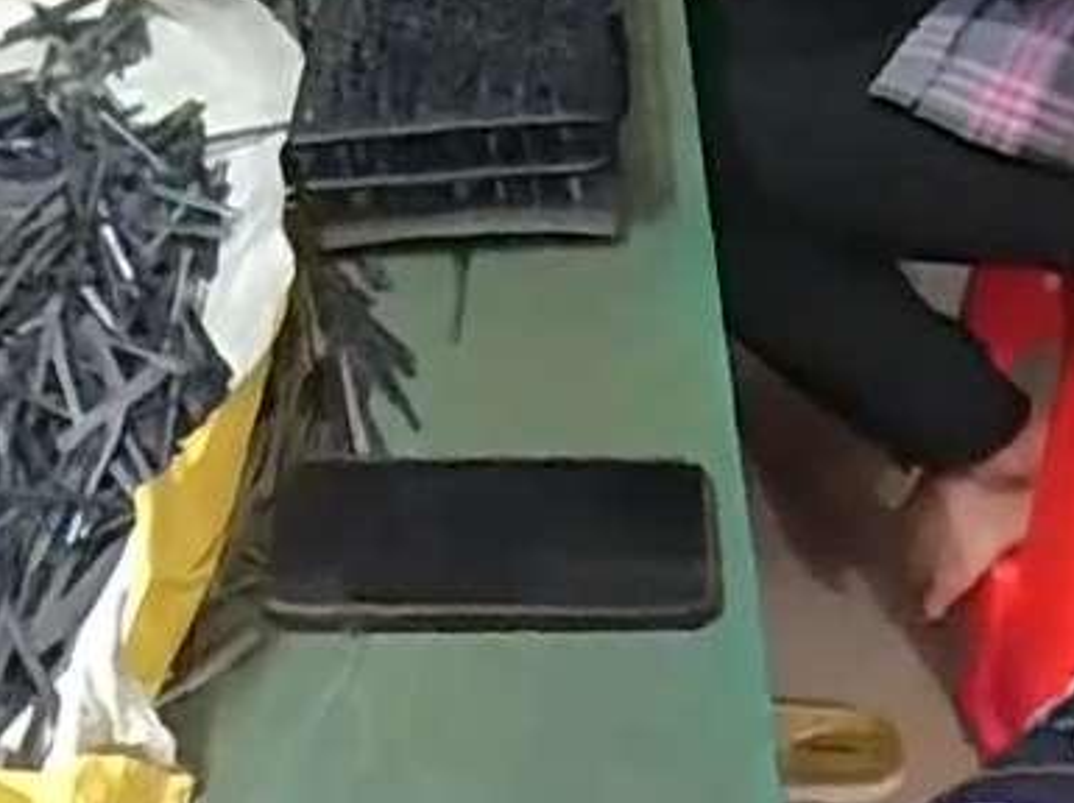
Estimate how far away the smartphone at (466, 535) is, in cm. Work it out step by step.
Edge pixels: (268, 543), (718, 543)
Real size parallel to the image plane ≈ 17.0 cm
Size in the image = 718 - 268 = 450 px
Focal length ≈ 1600 px
Distance from the camera = focal length · real size / size in the image = 1600 · 17.0 / 450 = 60.4 cm
